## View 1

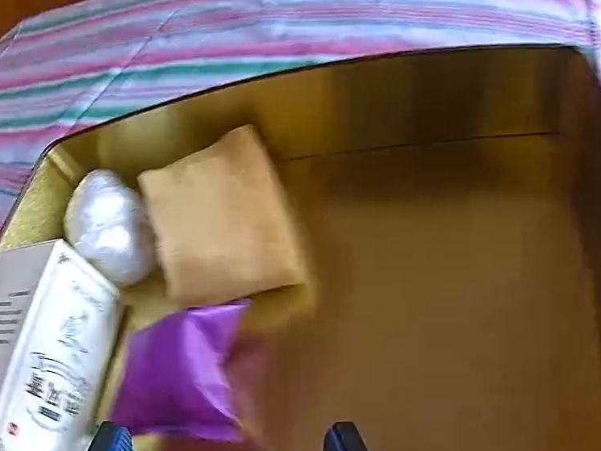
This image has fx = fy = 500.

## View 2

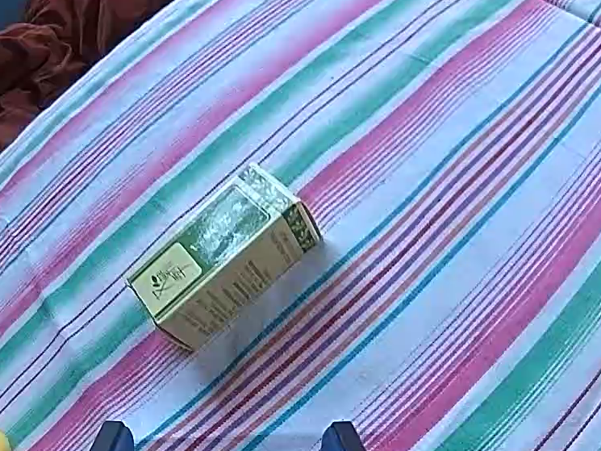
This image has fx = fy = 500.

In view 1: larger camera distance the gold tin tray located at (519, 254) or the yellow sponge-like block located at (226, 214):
yellow sponge-like block
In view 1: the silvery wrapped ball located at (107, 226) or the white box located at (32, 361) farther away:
silvery wrapped ball
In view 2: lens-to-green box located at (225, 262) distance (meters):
0.179
